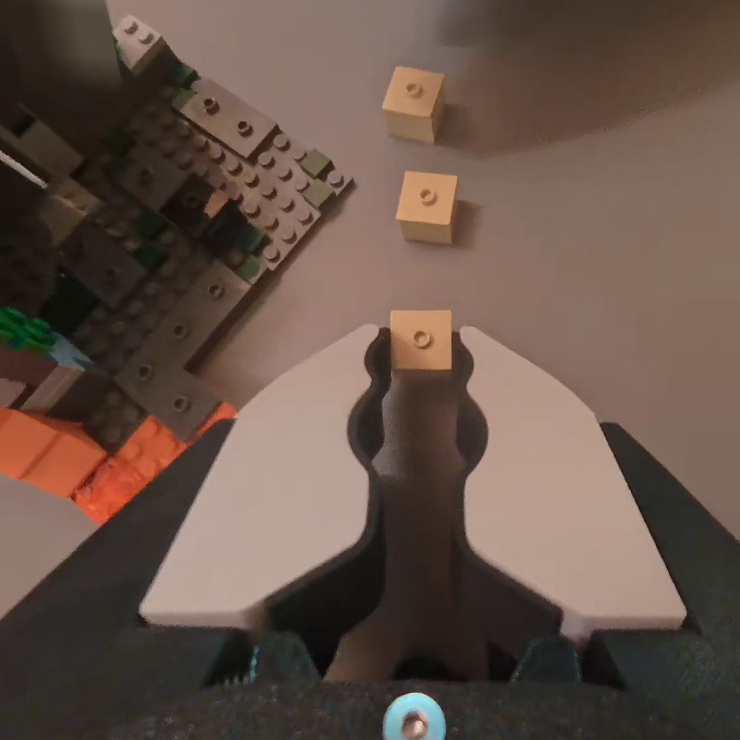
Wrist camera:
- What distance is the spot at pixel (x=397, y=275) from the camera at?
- Approximately 163 millimeters.
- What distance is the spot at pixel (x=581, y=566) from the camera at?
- Approximately 66 millimeters.
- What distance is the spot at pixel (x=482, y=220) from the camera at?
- Approximately 162 millimeters.
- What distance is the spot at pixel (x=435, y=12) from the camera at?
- Approximately 183 millimeters.
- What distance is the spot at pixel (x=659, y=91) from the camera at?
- Approximately 159 millimeters.
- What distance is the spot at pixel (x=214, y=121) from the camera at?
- Approximately 183 millimeters.
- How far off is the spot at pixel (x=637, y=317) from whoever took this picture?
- Approximately 144 millimeters.
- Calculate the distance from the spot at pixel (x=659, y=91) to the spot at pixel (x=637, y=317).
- Approximately 78 millimeters.
